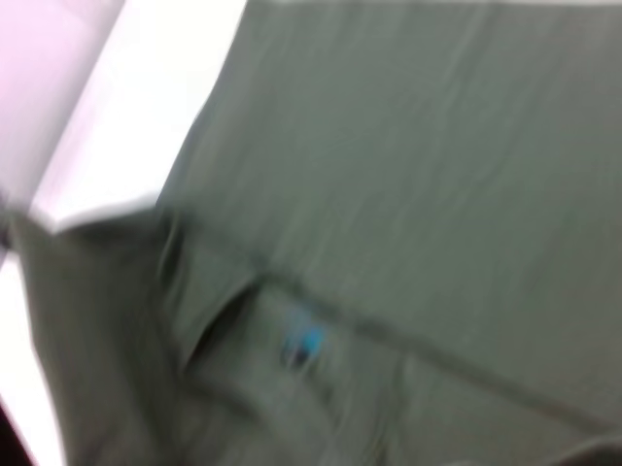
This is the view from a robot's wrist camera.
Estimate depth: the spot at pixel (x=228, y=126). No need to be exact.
Roughly 534 millimetres.

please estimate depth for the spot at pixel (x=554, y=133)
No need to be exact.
Somewhere near 313 millimetres.

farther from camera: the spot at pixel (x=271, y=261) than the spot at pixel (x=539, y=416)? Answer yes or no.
Yes

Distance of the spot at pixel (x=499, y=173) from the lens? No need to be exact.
The depth is 328 millimetres.

